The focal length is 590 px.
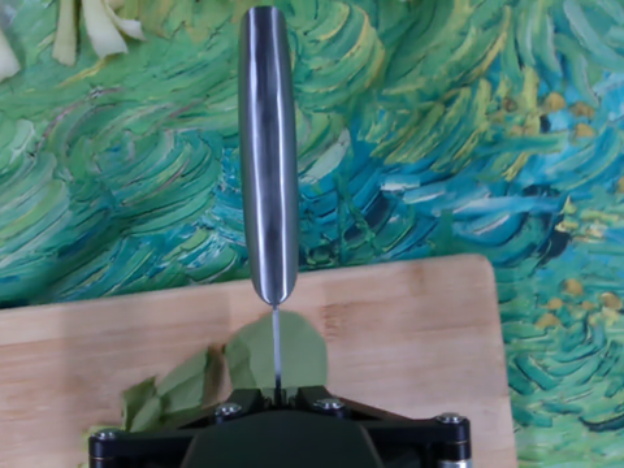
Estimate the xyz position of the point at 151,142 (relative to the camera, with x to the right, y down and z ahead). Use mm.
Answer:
(-87, -50, 315)

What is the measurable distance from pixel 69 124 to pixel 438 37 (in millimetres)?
205

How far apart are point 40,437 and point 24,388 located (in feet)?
0.088

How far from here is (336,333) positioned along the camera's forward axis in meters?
0.308

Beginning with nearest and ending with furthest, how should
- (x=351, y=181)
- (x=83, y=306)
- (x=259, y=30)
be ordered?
(x=259, y=30)
(x=83, y=306)
(x=351, y=181)

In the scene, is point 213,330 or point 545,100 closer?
point 213,330

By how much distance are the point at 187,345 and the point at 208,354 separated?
0.012m

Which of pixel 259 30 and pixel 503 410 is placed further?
pixel 503 410

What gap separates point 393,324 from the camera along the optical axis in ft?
1.020

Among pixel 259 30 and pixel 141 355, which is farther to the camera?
pixel 141 355

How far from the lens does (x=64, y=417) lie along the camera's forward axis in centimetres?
29.6

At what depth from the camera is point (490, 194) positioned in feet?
1.084

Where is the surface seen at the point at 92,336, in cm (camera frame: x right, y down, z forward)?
(-11.3, 5.3, 29.9)

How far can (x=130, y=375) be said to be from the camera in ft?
0.981

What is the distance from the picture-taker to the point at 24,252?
0.309 meters

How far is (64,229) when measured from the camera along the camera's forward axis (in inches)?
12.20

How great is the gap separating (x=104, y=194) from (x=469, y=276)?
0.200 meters

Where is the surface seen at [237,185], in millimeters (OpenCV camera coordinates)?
(-41, -27, 321)

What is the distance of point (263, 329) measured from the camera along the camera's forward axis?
0.294 m

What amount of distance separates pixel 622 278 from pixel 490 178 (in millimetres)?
92

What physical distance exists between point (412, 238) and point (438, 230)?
0.015 metres

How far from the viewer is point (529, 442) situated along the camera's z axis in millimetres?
329

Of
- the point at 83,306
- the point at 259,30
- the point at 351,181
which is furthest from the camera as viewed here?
the point at 351,181
